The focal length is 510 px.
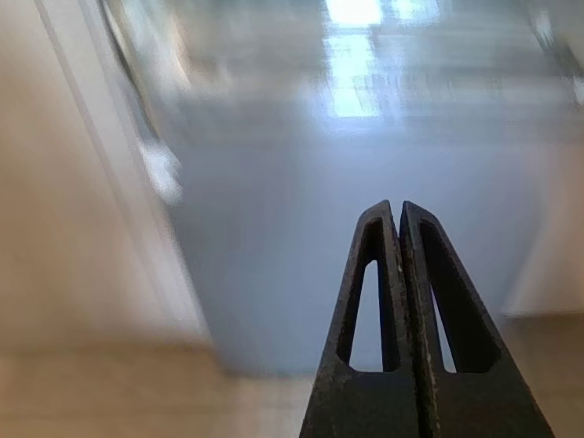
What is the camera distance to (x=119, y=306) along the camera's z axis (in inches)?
44.44

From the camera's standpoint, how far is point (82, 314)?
1155mm

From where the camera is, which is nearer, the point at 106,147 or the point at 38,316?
the point at 106,147

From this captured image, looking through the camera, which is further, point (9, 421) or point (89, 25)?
point (9, 421)

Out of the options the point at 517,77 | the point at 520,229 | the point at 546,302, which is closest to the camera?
the point at 517,77

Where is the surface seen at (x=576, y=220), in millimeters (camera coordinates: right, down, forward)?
(542, 2, 916)

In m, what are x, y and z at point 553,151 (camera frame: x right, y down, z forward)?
(0.384, -0.100, 0.712)

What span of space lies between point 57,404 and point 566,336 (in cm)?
120.8

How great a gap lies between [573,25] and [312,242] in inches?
19.05

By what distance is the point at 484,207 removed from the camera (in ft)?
2.590

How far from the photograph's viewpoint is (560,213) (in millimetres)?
891

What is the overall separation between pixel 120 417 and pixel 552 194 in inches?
39.31

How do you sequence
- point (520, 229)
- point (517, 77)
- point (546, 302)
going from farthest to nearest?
point (546, 302), point (520, 229), point (517, 77)

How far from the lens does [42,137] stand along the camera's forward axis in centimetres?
81.8

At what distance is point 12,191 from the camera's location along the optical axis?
89.7cm

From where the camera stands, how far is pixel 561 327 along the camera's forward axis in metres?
1.224

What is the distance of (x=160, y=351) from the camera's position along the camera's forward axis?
1.267 meters

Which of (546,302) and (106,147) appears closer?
(106,147)

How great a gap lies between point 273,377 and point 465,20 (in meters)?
0.878

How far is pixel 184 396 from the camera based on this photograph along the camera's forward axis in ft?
3.901

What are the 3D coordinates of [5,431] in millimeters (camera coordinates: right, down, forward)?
(-603, 454, 1169)

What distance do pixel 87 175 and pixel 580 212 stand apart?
2.820 ft

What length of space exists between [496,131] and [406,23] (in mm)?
191
